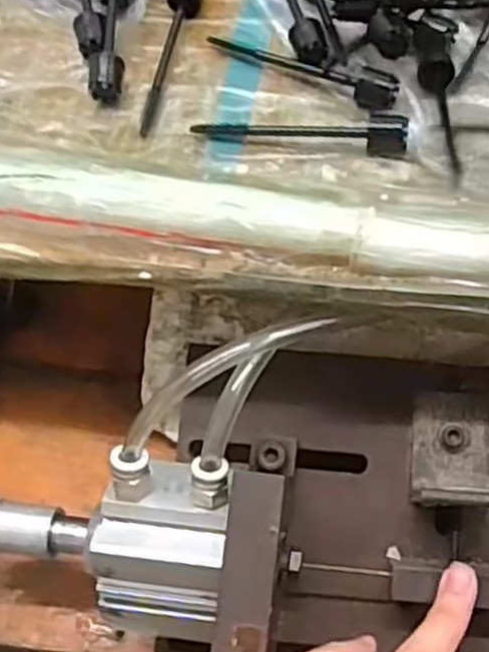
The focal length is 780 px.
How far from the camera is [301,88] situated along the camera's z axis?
1.106ft

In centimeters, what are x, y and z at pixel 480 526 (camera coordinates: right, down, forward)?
(10.5, 8.9, 33.7)

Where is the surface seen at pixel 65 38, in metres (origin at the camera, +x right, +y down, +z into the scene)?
(-0.080, -0.129, 0.358)

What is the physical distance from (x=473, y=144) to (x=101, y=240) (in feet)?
0.502

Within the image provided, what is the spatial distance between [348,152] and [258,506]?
146 mm

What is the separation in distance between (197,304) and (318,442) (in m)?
0.092

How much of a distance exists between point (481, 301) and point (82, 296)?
0.786 feet

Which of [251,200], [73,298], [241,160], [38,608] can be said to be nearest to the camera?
[251,200]

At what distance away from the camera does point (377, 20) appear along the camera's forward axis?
0.322 metres

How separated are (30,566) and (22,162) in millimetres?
198

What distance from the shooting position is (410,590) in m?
0.305

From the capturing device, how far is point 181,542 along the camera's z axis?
0.301m

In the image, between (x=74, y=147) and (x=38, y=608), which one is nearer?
(x=74, y=147)

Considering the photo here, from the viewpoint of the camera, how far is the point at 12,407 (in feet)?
1.399

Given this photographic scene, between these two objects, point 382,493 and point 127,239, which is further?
point 382,493

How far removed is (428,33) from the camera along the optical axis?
1.102 feet

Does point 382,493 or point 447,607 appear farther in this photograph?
point 382,493

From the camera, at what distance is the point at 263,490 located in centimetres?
28.2

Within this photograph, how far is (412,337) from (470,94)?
11.3cm

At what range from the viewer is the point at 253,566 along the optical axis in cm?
27.6

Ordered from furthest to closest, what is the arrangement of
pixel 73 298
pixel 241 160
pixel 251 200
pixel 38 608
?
1. pixel 73 298
2. pixel 38 608
3. pixel 241 160
4. pixel 251 200

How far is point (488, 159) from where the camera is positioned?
307 mm

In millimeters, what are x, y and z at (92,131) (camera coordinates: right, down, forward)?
(-63, -81, 333)
